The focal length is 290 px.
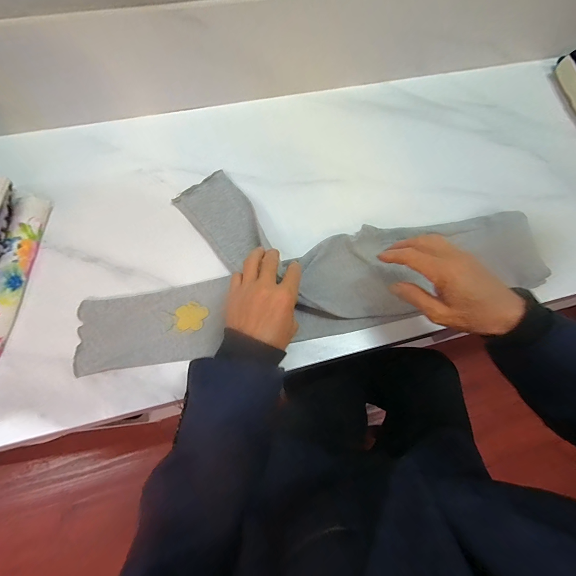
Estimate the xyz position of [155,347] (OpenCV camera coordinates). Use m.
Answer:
(-0.165, 0.074, 0.361)

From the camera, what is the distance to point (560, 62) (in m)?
0.56

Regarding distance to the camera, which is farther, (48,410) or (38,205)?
(38,205)

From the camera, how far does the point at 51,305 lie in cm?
37.0

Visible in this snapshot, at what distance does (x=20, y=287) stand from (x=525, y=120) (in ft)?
2.75

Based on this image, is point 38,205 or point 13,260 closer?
point 13,260

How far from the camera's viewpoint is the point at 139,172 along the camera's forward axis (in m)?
0.46

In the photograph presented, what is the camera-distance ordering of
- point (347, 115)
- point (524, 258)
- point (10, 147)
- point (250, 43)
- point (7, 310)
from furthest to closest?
point (347, 115)
point (250, 43)
point (10, 147)
point (524, 258)
point (7, 310)

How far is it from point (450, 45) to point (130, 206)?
67.2cm

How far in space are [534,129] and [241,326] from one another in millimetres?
615

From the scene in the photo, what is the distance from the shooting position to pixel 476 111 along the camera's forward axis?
53.7 centimetres

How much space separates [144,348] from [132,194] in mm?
245

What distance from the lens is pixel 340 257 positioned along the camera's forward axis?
0.41 m

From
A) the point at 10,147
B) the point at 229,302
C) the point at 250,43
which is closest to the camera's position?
the point at 229,302

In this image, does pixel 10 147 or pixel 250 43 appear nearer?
pixel 10 147

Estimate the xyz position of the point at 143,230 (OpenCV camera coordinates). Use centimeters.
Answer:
(-21.4, -8.5, 42.9)

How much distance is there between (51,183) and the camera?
1.413ft

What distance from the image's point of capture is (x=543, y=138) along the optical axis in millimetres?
507

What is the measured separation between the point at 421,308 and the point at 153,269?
34.7 centimetres

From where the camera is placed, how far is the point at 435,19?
54.5 centimetres

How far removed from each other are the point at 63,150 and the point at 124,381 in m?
0.37

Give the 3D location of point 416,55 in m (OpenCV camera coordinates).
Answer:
(0.271, -0.489, 0.610)

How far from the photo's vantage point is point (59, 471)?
93.5 centimetres
